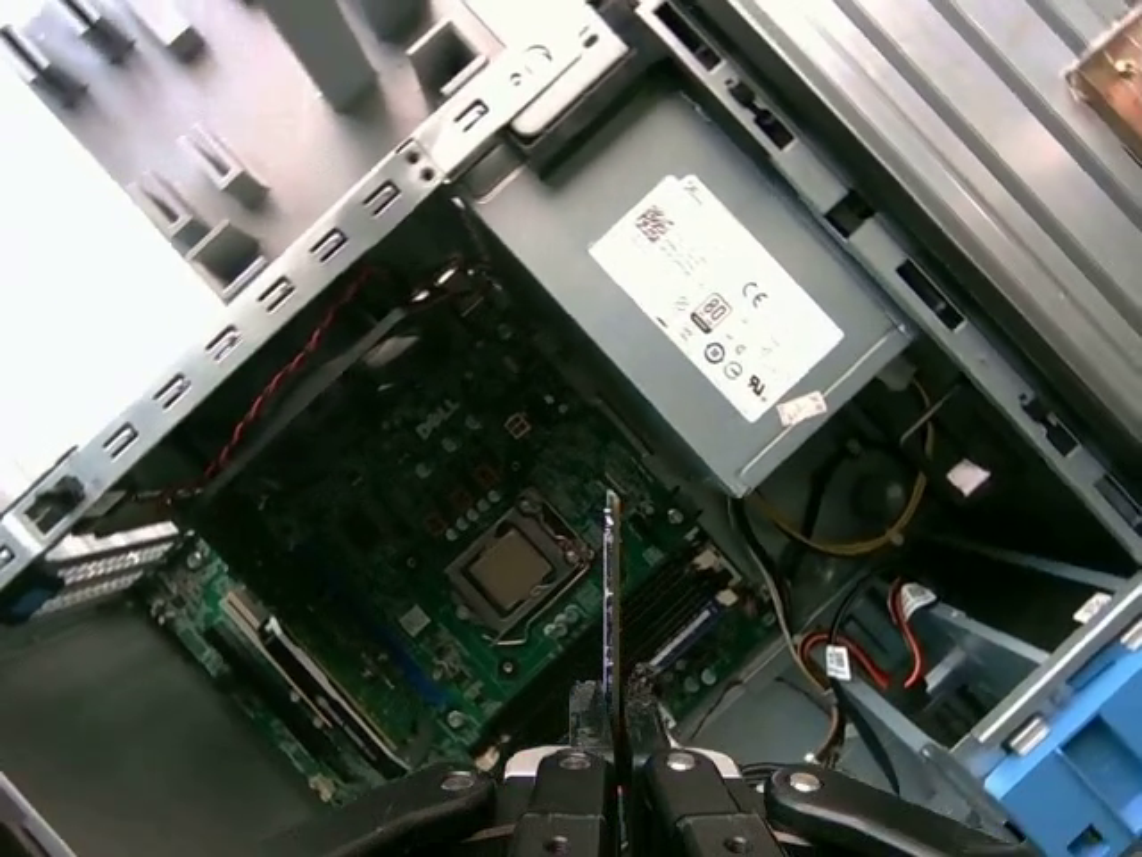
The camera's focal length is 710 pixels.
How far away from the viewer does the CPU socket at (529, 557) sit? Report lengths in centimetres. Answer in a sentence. The CPU socket at (529, 557) sits about 36.6 cm away.
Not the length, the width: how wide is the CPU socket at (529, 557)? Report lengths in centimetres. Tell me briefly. Approximately 6.5 cm.
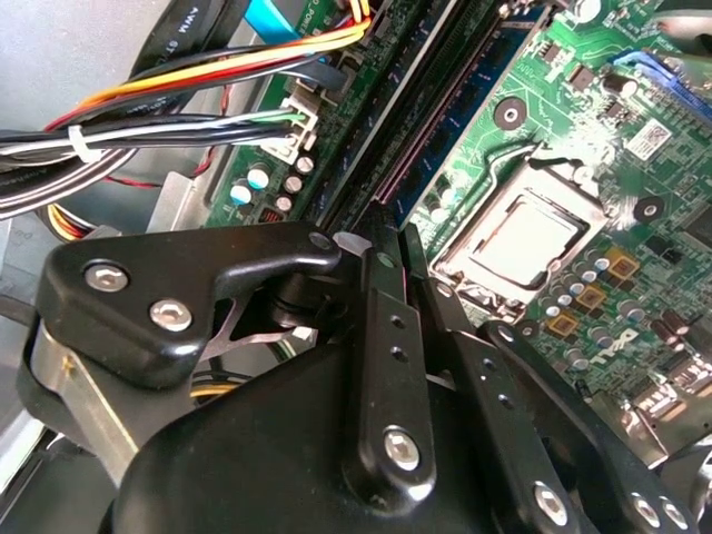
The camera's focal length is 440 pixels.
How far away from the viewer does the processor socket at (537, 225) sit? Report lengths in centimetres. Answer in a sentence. The processor socket at (537, 225) sits about 17.7 cm away.
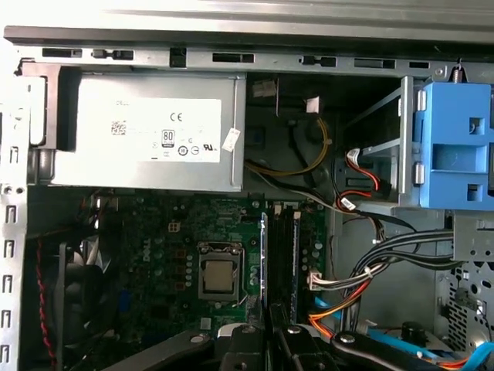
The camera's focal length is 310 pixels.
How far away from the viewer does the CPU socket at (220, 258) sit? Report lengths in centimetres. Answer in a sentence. The CPU socket at (220, 258) sits about 34.3 cm away.
